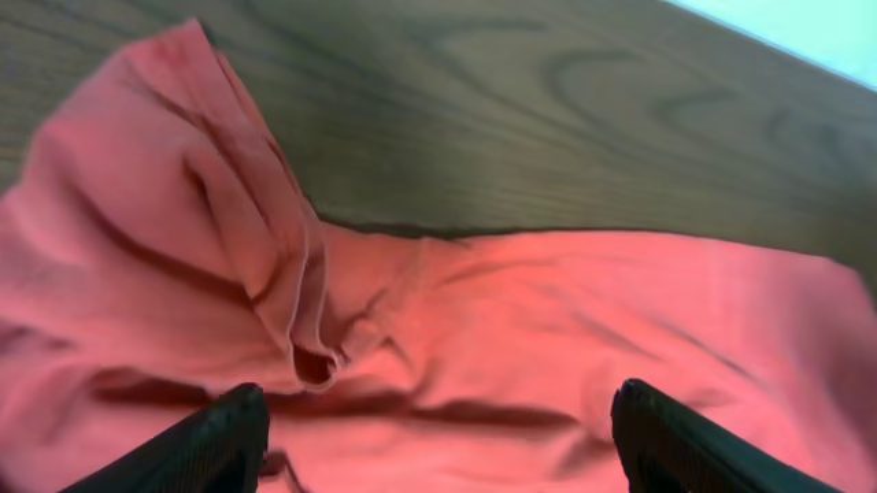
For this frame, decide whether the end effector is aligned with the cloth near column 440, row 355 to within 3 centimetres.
Nope
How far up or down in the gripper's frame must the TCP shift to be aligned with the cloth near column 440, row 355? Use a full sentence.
For the arm to point straight at the cloth near column 440, row 355, its up/down shift in the gripper's own frame is 3.2 inches down.
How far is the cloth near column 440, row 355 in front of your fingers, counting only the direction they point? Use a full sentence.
The approach-axis offset between the TCP and the cloth near column 440, row 355 is 4.5 inches.
